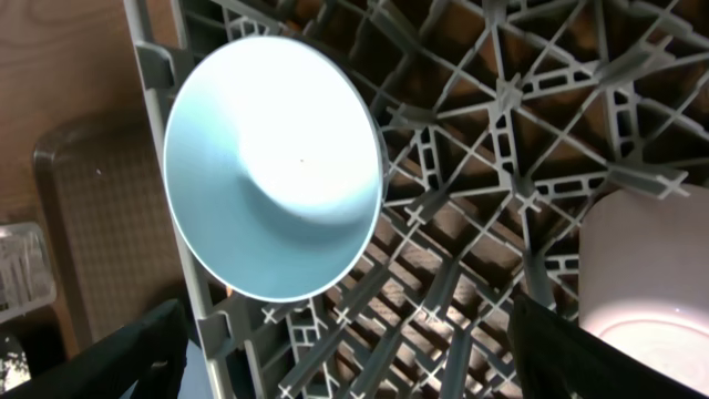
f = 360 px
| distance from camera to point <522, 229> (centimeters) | 24.0 |
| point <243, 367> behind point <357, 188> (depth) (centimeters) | 9.6 |
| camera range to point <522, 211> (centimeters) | 23.5 |
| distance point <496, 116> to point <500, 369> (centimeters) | 17.6 |
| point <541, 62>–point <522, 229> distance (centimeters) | 10.6 |
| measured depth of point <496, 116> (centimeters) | 23.1 |
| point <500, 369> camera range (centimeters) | 25.3 |
